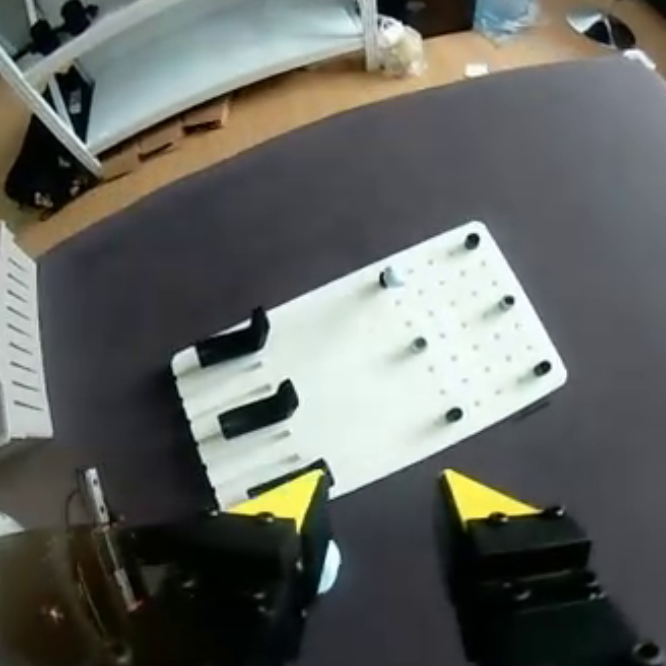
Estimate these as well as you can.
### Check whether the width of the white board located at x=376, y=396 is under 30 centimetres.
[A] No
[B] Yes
[B] Yes

